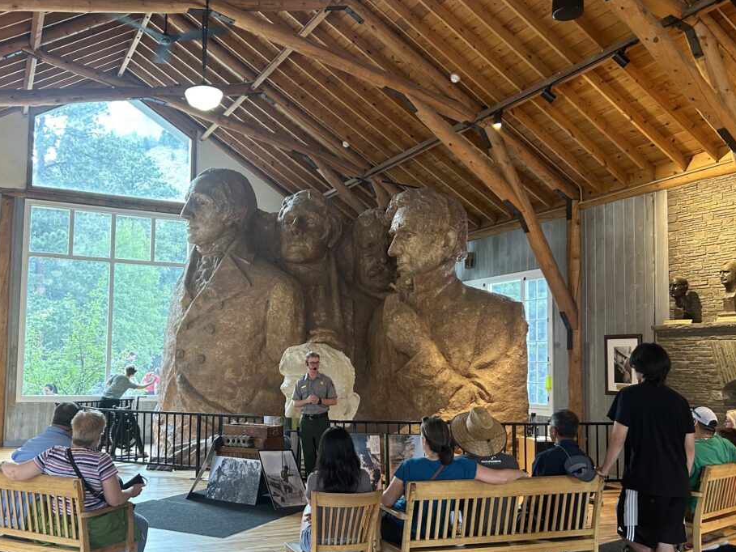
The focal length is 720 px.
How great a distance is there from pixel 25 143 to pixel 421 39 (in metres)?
8.10

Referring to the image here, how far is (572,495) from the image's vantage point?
4.13m

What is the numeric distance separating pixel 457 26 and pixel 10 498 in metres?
7.63

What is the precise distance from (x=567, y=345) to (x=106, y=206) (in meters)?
9.03

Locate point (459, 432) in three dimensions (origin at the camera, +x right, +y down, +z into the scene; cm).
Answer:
(55, 95, 438)

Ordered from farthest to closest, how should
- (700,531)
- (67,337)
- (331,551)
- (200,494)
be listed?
(67,337), (200,494), (700,531), (331,551)

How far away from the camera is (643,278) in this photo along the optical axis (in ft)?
34.1

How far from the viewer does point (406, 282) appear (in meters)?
9.81

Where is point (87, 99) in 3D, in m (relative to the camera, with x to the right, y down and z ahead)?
(-4.38, -2.77, 11.24)

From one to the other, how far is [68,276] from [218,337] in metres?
5.65

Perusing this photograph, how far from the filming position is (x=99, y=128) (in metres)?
14.3

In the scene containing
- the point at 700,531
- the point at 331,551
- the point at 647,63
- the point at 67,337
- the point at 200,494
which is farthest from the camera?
the point at 67,337

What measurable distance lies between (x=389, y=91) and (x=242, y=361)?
4617 mm

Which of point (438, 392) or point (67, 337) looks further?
point (67, 337)

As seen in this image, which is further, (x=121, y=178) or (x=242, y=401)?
(x=121, y=178)

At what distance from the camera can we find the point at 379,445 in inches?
278

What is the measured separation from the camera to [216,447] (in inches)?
282

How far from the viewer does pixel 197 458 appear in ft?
28.0

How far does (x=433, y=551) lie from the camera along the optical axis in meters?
3.83

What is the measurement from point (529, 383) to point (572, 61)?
5.75m

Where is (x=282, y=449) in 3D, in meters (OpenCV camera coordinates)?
(-0.83, 1.70, 6.98)

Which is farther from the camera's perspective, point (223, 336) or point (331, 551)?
point (223, 336)

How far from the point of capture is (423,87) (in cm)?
998
